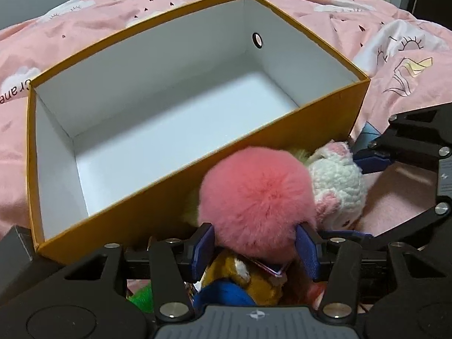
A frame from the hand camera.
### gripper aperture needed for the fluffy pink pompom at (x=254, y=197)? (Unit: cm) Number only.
7.1

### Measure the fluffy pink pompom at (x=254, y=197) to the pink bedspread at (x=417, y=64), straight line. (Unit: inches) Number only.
10.2

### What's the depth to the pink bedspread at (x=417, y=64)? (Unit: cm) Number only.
27.0

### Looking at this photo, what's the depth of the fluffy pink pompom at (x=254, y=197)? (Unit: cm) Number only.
15.1

